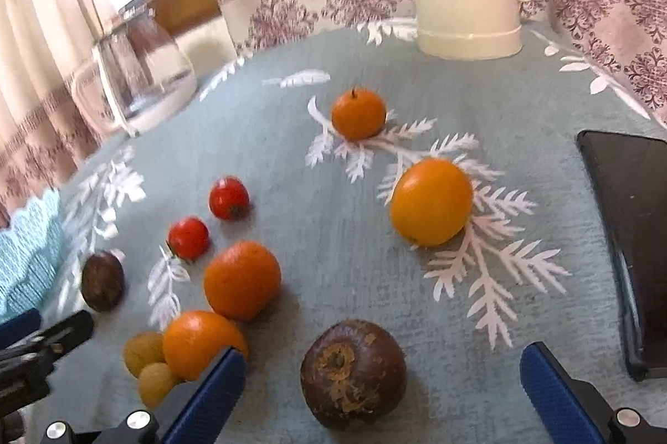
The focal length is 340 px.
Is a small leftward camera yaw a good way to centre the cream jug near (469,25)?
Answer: No.
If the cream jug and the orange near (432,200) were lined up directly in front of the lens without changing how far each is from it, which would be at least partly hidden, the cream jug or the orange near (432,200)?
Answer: The cream jug.
